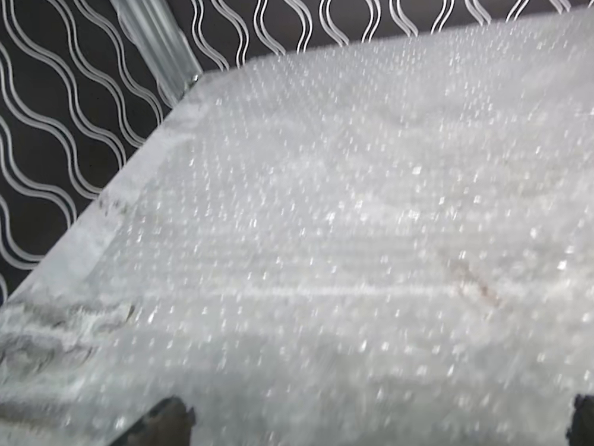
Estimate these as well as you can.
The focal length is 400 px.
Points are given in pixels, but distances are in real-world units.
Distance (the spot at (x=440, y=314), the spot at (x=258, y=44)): 42.4 centimeters
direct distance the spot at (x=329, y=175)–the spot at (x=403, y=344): 14.0 centimeters
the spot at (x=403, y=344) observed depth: 18.2 centimeters
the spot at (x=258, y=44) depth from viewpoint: 50.8 centimeters
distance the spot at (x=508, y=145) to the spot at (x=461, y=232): 8.1 centimeters
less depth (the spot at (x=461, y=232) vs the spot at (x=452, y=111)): the spot at (x=461, y=232)
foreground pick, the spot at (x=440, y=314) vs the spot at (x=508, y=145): the spot at (x=440, y=314)
